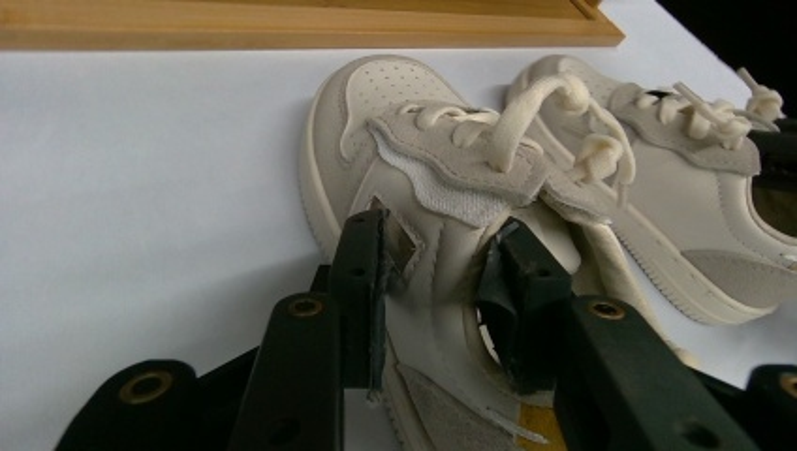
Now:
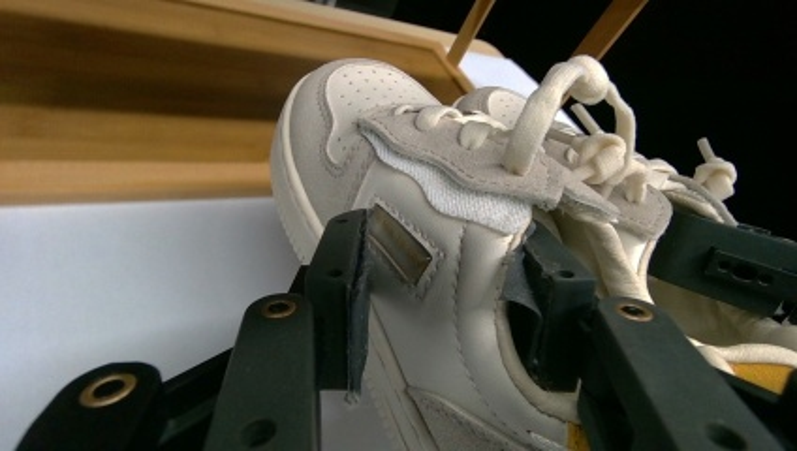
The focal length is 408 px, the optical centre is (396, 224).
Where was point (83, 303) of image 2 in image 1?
[167, 156]
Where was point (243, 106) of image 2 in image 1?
out of view
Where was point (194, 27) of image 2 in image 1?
out of view
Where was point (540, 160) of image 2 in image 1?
moved
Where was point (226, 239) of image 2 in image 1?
[303, 92]
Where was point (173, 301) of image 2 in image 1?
[264, 155]
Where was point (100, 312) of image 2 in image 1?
[188, 166]
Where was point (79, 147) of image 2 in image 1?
out of view
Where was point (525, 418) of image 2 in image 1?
moved
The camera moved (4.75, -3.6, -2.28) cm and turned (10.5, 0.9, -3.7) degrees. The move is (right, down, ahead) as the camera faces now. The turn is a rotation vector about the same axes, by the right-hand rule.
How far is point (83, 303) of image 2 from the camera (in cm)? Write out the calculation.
Same point in image 1: (167, 156)
Lens distortion: small
Corrected for the turn = (167, 156) rotated by (-10.5, -0.9, 3.7) degrees = (165, 216)
Disparity in y = 216 - 303 = -87 px
Pixels from centre = 216 - 224 = -8 px
Depth = (focal length × move down - pixels from centre × move ahead) / disparity = (408 × (-3.6) - (-8) × (-2.28)) / (-87) = (-1468.8 - 18.24) / (-87) = -1487.04 / (-87) = 17.1 cm
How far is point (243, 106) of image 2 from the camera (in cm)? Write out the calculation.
Same point in image 1: out of view, so can't triangulate
Depth ≈ 27.7 cm
